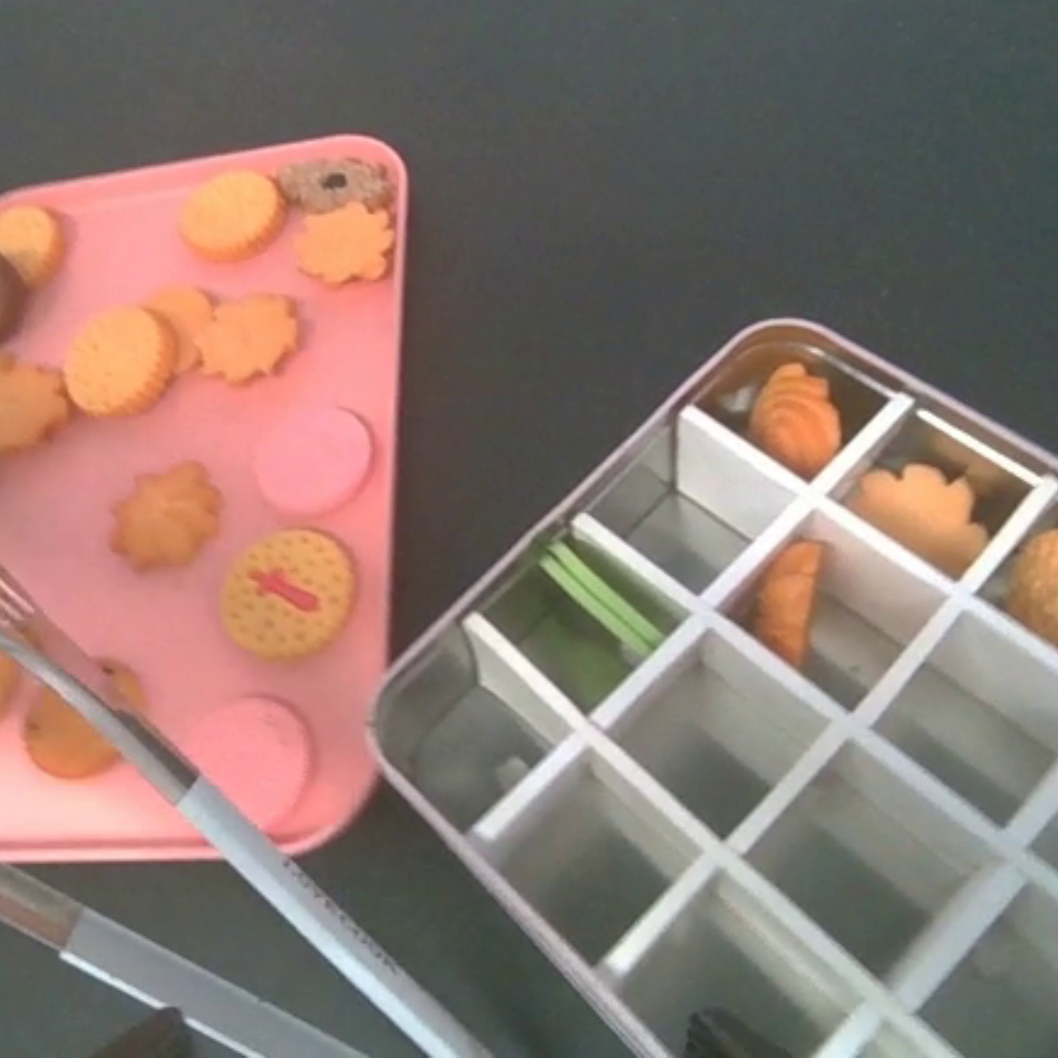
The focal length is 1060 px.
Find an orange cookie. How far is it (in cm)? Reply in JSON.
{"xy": [285, 601], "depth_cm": 35.8}
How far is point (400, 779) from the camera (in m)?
0.282
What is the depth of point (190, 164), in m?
0.481
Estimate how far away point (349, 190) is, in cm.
45.0
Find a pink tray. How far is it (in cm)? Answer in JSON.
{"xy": [27, 815], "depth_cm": 34.8}
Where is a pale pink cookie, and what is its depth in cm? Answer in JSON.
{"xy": [314, 456], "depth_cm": 39.0}
